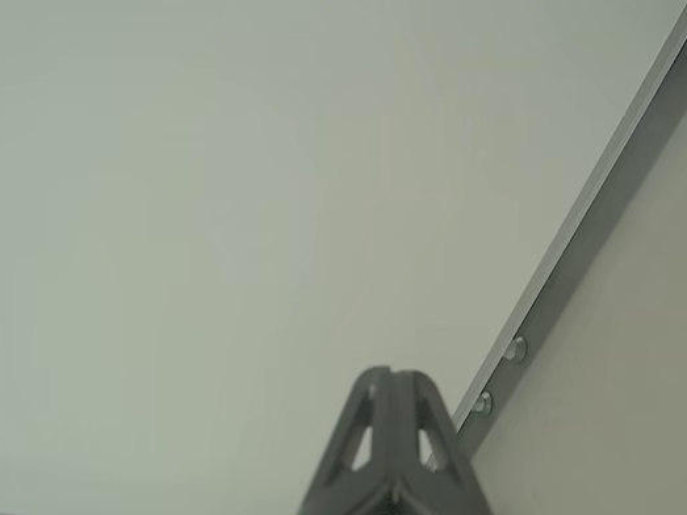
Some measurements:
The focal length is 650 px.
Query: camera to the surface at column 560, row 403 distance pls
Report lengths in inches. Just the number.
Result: 30
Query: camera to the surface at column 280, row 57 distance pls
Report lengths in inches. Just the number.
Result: 24
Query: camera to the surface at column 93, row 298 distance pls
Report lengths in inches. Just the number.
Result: 28
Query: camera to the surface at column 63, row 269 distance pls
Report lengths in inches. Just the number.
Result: 27
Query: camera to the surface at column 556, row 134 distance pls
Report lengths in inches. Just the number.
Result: 27
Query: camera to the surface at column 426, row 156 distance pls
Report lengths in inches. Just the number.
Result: 27
